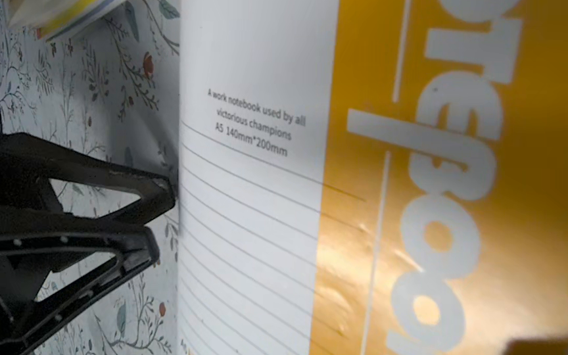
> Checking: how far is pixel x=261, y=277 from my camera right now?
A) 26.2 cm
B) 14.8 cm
B) 14.8 cm
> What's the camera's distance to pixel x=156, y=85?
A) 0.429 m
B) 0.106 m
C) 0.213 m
C) 0.213 m
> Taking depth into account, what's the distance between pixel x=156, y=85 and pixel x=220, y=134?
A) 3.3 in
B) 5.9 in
A) 3.3 in
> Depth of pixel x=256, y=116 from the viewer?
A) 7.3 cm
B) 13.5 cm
B) 13.5 cm
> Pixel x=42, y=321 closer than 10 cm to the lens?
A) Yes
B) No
B) No
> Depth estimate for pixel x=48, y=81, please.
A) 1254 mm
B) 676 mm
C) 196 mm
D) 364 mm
D) 364 mm
